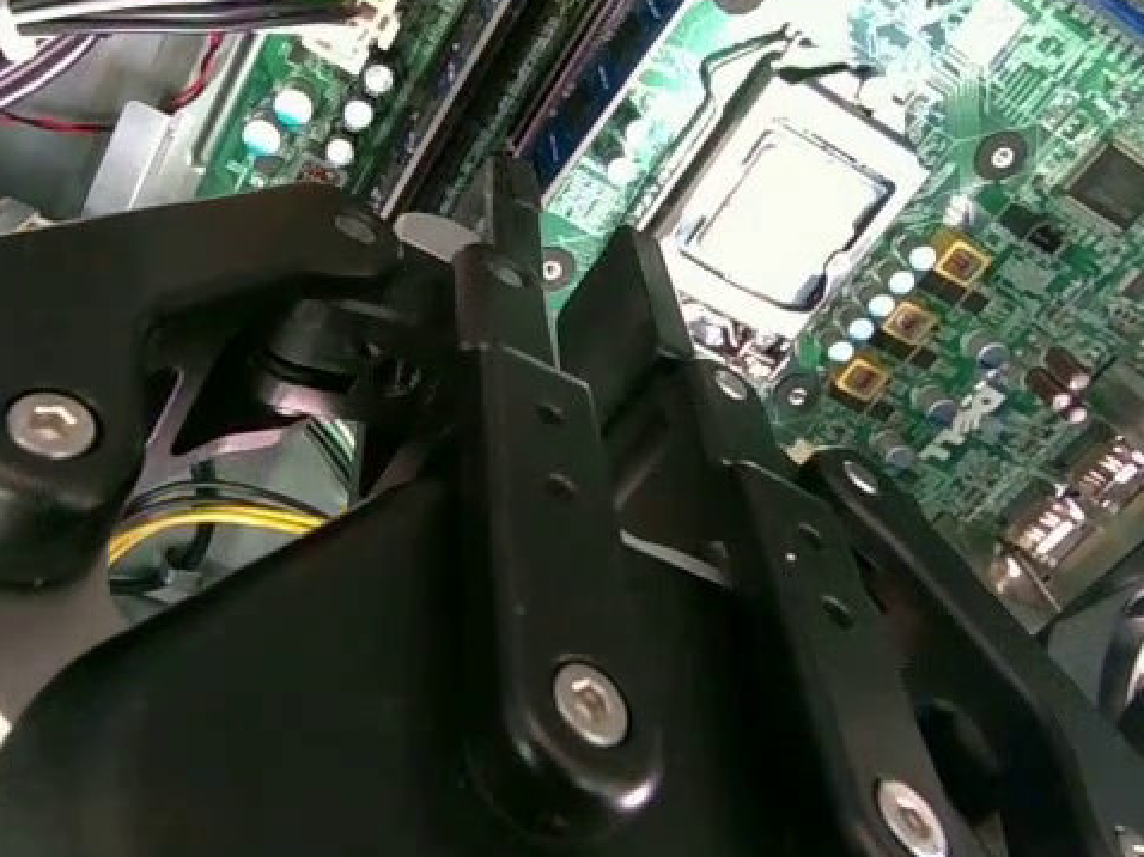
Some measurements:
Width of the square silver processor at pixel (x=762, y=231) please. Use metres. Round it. 0.05 m
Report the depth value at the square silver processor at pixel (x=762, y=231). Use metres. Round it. 0.21 m
